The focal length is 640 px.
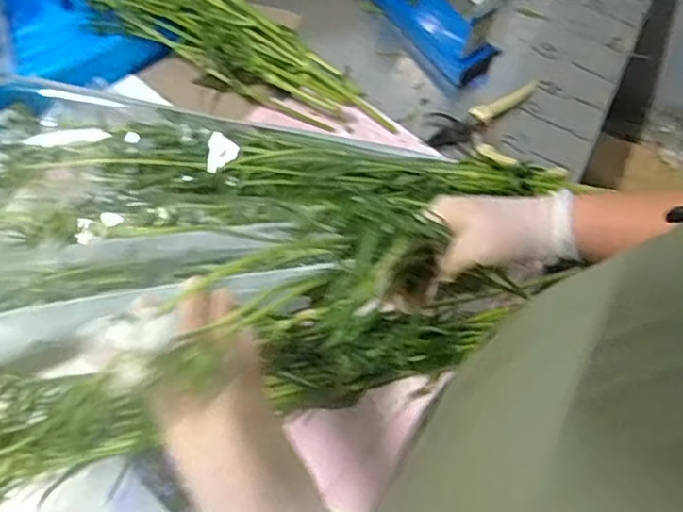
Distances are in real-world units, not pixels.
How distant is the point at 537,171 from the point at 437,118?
13.1cm

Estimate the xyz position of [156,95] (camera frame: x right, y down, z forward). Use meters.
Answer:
(-0.216, -0.189, 0.741)

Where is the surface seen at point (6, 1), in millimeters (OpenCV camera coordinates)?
(-387, -296, 730)

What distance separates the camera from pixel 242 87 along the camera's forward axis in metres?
0.703

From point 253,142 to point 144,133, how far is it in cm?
10.9

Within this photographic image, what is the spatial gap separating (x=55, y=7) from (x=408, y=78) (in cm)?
41.6

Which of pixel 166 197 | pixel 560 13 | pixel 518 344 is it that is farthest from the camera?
pixel 560 13

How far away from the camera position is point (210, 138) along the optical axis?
64.9cm

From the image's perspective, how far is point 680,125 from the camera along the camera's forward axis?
4.144 feet

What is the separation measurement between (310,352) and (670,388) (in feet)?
1.311

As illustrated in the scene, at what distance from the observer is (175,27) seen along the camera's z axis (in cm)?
70.5

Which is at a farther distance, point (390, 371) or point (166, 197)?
point (166, 197)

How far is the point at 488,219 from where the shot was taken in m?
0.455

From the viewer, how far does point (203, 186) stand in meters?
0.655

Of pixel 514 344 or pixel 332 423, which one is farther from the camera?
pixel 332 423

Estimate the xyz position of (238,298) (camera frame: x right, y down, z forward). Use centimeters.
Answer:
(-9.1, 3.6, 57.5)

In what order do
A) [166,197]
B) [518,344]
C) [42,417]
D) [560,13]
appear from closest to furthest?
[518,344] < [42,417] < [166,197] < [560,13]

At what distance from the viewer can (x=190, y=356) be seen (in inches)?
12.00

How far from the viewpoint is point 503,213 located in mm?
457

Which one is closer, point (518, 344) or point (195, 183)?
point (518, 344)

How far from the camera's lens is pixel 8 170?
2.165ft

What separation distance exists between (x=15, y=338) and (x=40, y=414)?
0.072 metres

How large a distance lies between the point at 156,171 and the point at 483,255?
0.365 metres
